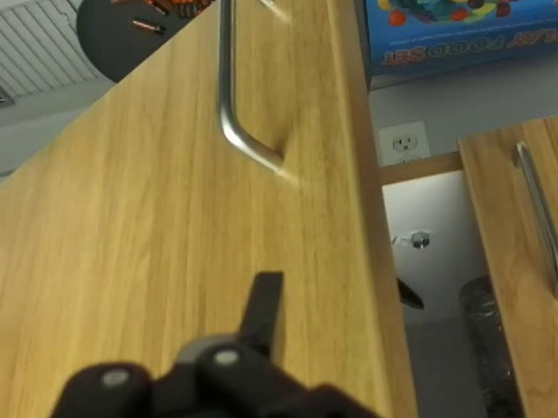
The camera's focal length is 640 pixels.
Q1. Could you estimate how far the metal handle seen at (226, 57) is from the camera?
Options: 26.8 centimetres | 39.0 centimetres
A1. 26.8 centimetres

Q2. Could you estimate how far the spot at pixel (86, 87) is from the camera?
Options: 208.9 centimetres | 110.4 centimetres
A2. 110.4 centimetres

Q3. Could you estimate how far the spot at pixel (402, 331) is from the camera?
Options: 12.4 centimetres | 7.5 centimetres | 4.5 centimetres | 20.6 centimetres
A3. 20.6 centimetres

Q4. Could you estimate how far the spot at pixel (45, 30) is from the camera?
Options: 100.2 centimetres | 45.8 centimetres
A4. 100.2 centimetres

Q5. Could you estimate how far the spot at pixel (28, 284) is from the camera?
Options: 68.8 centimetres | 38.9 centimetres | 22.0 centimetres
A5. 38.9 centimetres

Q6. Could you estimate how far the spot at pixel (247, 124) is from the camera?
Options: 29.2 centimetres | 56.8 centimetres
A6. 29.2 centimetres

